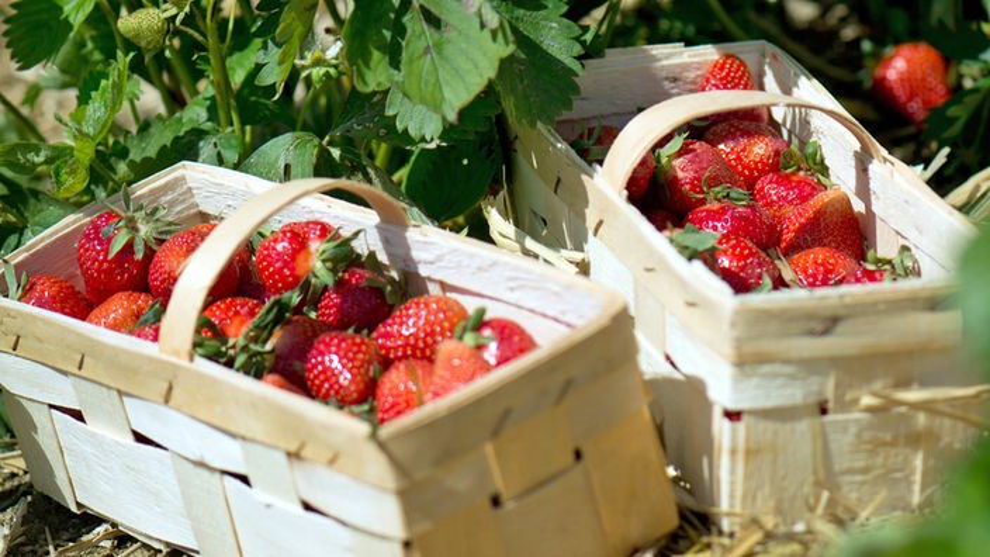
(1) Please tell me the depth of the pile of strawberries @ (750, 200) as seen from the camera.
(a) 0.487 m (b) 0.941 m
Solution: (b) 0.941 m
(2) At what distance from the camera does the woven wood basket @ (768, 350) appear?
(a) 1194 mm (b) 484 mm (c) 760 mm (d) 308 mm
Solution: (c) 760 mm
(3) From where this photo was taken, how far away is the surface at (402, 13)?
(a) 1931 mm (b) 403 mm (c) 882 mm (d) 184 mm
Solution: (c) 882 mm
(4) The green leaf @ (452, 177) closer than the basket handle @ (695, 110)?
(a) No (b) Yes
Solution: (a) No
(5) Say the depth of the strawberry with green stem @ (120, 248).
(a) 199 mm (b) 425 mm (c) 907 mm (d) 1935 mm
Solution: (c) 907 mm
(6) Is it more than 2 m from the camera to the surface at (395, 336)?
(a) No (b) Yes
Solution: (a) No
